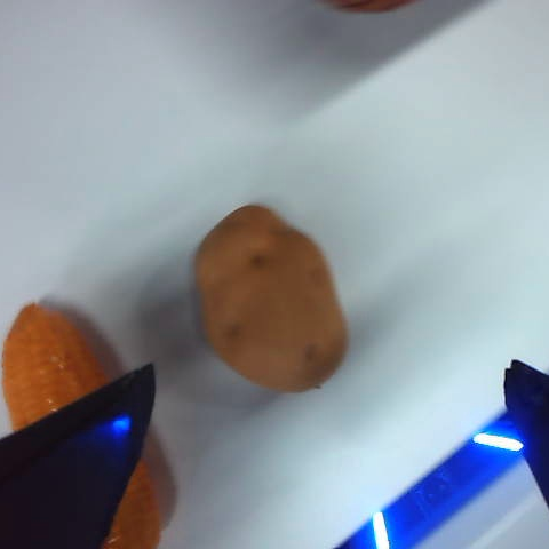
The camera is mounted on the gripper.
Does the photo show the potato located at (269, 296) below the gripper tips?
No.
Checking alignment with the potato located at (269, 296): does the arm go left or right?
Left, judging by the image.
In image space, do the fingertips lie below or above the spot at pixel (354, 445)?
The fingertips appear above the spot at pixel (354, 445) in the photo.
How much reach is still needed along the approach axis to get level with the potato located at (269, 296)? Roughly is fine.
0.09 metres in the pointing direction.
